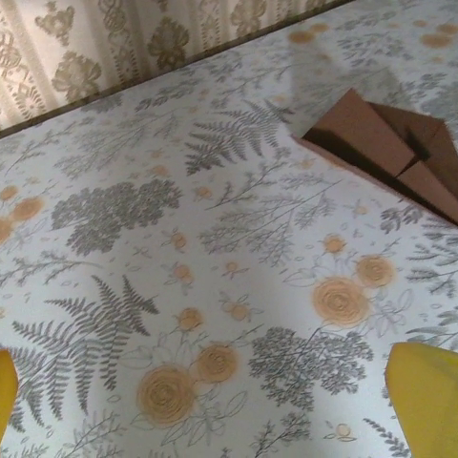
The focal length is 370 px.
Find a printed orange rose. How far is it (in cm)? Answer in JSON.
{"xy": [341, 302], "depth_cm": 28.5}
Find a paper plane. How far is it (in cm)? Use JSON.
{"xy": [398, 148], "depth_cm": 33.7}
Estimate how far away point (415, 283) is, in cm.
28.9
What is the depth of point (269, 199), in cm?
35.8
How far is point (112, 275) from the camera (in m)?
0.322
